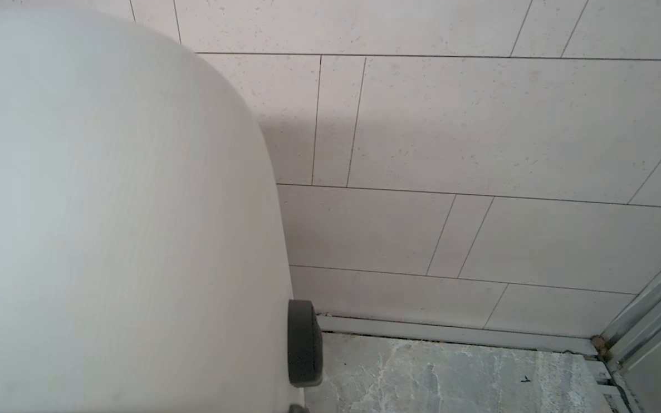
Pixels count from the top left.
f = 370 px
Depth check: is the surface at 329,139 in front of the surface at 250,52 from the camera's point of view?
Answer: no
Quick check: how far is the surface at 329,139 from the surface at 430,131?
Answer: That's roughly 0.094 m.
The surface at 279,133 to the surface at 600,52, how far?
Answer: It's about 0.261 m.
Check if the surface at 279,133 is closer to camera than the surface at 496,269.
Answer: yes
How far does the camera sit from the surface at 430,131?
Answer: 0.376 m.
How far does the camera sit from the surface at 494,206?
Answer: Somewhere near 0.433 m.
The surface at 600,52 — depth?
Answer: It's roughly 0.336 m from the lens.
